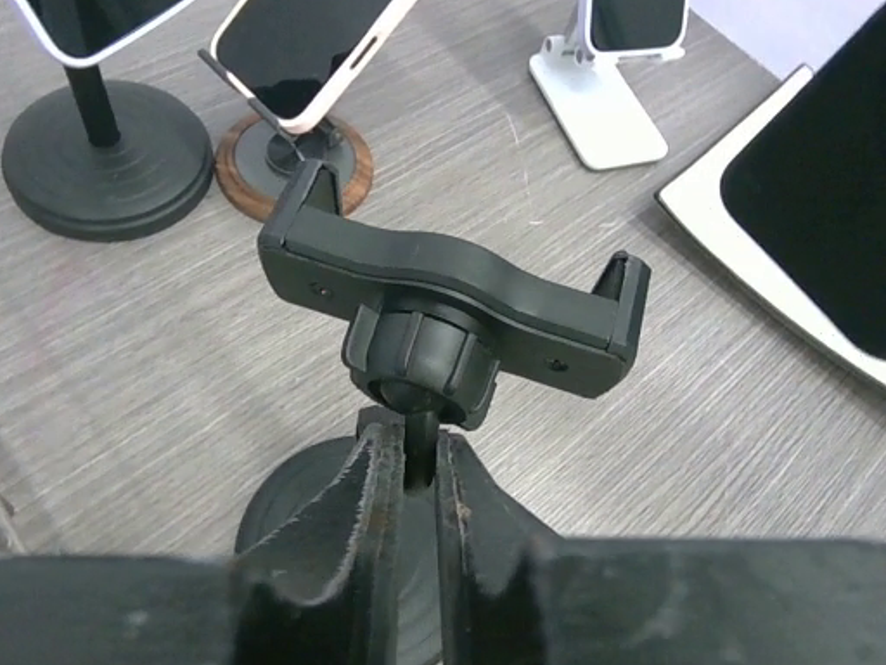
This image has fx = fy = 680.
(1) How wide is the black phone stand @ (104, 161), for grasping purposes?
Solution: Probably around 11.1 centimetres.
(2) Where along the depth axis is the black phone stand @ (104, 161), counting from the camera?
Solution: About 36.9 centimetres.
